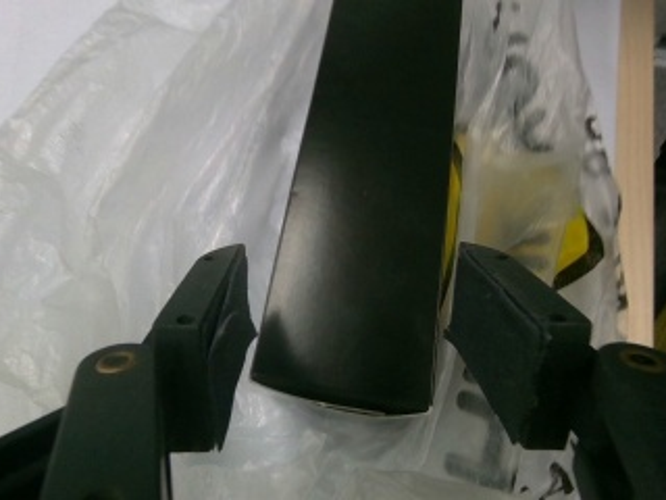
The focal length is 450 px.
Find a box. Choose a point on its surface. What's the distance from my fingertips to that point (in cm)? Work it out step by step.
Where the fingertips would meet: pixel (346, 280), depth ≈ 11.4 cm
Box: pixel (375, 186), depth ≈ 13.6 cm
Forward = object depth − fingertip depth = 13.6 − 11.4 = 2.2 cm
Right of the fingertips ≈ 1.1 cm
Down from the fingertips ≈ -2.7 cm
Straight-line distance = √(forward² + right² + down²) = √(2.2² + 1.1² + (-2.7)²) = 3.7 cm
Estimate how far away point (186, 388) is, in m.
0.074
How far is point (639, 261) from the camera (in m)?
0.206
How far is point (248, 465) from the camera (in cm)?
16.2
